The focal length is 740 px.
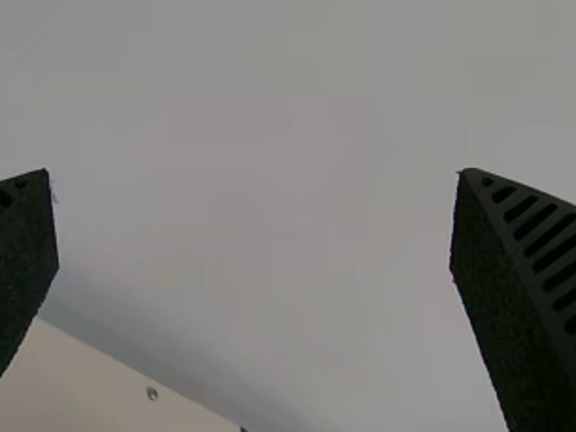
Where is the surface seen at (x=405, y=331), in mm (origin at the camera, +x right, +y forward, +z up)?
(123, 781, -120)

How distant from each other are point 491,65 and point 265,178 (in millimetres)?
206

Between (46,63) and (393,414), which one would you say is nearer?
(46,63)

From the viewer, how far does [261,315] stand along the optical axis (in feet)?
2.446

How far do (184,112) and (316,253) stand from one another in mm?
198

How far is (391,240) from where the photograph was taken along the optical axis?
689 millimetres

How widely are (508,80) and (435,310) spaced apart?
27.7cm

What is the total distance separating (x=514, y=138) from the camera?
621mm

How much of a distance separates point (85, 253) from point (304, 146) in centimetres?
22.9

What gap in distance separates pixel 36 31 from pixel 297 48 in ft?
0.610

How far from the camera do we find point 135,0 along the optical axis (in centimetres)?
50.3

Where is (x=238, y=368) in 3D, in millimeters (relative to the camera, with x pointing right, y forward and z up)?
(-53, 803, -163)

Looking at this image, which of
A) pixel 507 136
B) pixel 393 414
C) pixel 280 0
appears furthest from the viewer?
pixel 393 414

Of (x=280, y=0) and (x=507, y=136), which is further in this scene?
(x=507, y=136)

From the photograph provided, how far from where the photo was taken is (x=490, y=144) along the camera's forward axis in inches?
24.49

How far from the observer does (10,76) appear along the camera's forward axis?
1.747 ft

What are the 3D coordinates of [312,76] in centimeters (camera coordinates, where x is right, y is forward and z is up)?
(1.9, 56.1, 10.7)

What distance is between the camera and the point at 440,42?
552 millimetres

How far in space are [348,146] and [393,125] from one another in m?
0.041

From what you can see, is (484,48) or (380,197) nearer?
(484,48)

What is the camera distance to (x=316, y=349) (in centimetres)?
79.0

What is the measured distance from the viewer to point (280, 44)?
0.540m

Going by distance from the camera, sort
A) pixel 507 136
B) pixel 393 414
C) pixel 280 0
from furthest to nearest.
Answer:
pixel 393 414
pixel 507 136
pixel 280 0
